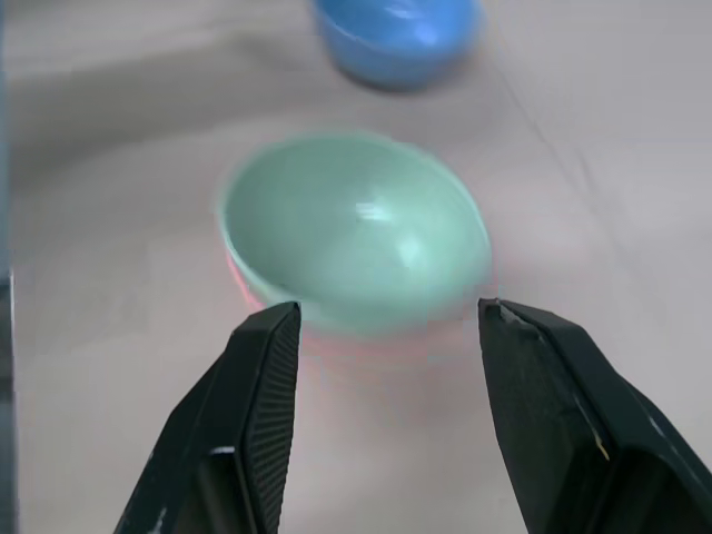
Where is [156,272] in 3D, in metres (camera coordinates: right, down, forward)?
(-0.121, 0.003, 0.273)

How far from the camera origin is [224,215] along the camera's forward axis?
202 mm

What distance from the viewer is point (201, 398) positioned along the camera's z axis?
6.5 centimetres

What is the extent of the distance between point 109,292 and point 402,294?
176 mm

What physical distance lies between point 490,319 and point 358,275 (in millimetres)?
162

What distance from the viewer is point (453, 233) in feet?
0.820

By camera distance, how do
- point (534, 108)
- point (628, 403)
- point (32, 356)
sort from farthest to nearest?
point (534, 108) > point (32, 356) > point (628, 403)

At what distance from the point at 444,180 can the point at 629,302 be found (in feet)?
0.535

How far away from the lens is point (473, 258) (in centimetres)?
23.9

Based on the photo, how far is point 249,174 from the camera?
22.2 cm

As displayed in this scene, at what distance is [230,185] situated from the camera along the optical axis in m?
0.213

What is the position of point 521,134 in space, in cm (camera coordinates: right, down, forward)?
(14.1, -10.9, 35.9)

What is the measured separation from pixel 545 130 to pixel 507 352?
340 mm

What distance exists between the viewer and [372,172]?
0.260 metres

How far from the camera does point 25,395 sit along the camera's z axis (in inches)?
9.07

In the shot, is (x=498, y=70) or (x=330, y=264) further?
(x=498, y=70)

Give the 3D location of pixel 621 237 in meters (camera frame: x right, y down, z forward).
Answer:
(0.205, -0.022, 0.329)

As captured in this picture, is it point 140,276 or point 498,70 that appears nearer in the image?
point 140,276

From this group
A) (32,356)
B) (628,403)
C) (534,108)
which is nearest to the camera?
(628,403)

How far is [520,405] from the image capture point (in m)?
0.076

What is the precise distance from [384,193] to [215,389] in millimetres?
213

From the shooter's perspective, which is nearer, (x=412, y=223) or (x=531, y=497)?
(x=531, y=497)

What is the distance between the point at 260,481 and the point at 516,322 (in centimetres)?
5.1
